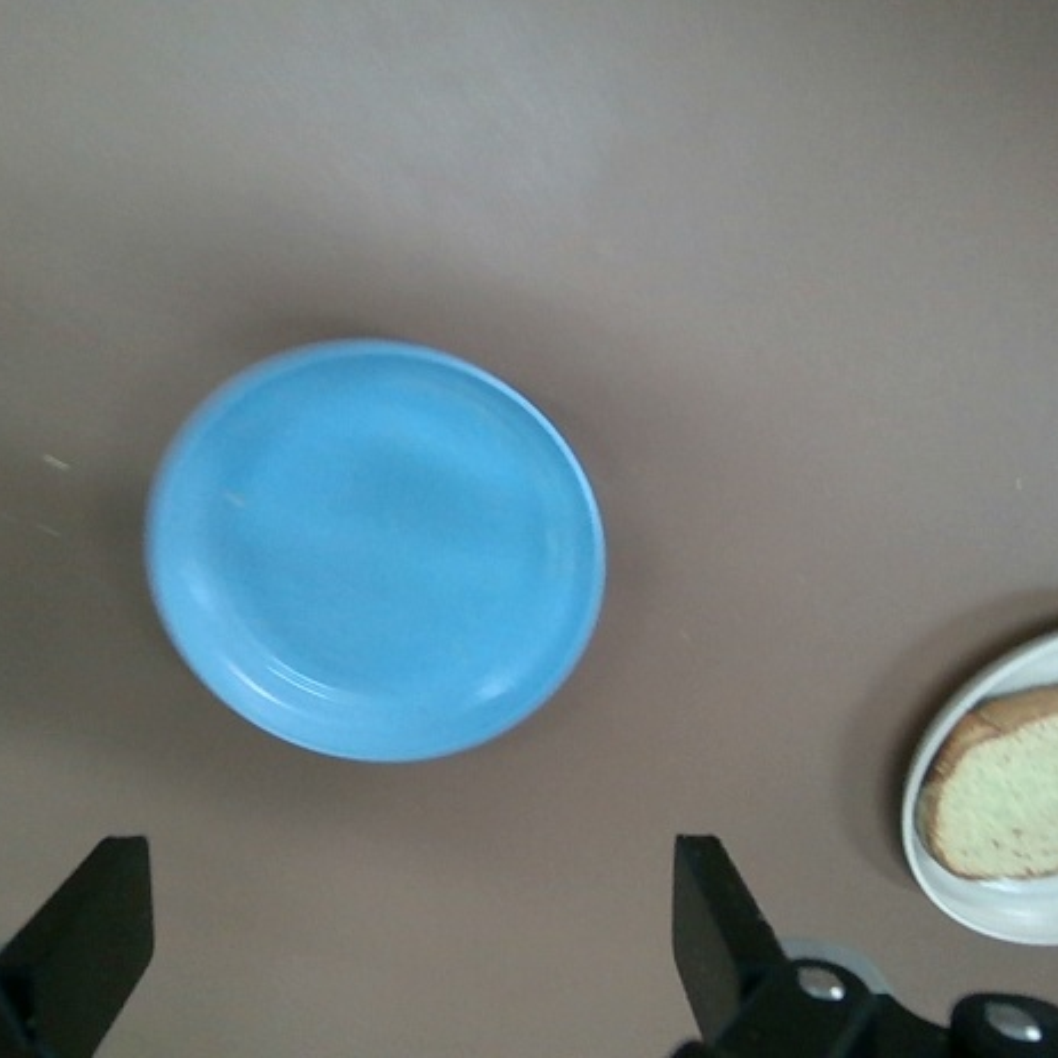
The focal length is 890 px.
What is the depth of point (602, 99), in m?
0.359
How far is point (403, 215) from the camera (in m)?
0.372
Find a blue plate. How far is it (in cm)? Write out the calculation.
Position in the image: (375, 554)
Edges: (147, 550), (604, 550)
Apparent size = 604 − 147 = 457 px
Real size ≈ 20.5 cm
Depth = focal length × real size ÷ apparent size = 890 × 20.5 ÷ 457 = 39.9 cm
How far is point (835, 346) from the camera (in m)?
0.397
